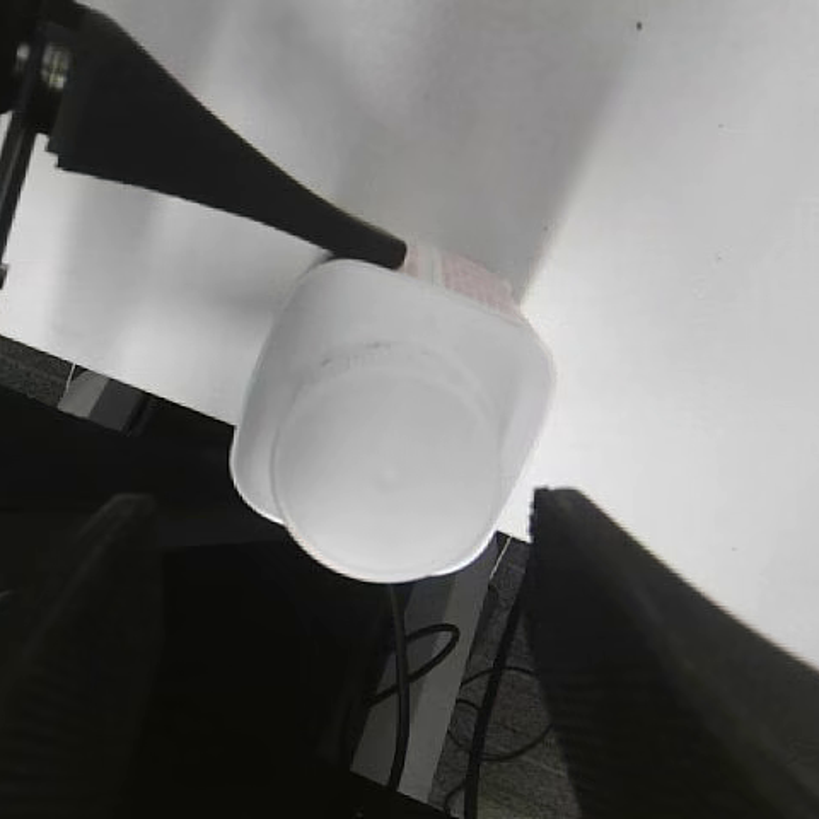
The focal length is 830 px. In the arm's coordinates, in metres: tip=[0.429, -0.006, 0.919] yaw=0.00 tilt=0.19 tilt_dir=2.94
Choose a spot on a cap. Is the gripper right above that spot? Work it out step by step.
Cap: at (391, 451)
Spot straight below the gripper: (366, 481)
Offset right in the image: about 0.003 m
Offset up in the image: about 0.005 m
Image right, in the arm's axes = (cos(yaw), sin(yaw)) = (cos(0.00), sin(0.00)) = (1.000, 0.000)
Image up, in the arm's axes = (-sin(yaw), cos(yaw)) = (0.000, 1.000)
Move = offset right * image right + offset up * image up = 0.003 * (1.000, 0.000) + 0.005 * (0.000, 1.000) = (0.003, 0.005) m
Goal = tip + move = (0.429, -0.006) + (0.003, 0.005) = (0.432, -0.001) m
Length of the move = sqrt(0.003^2 + 0.005^2) = 0.006 m
Lined up (within 0.02 m)? 0.006 < 0.02, so yes
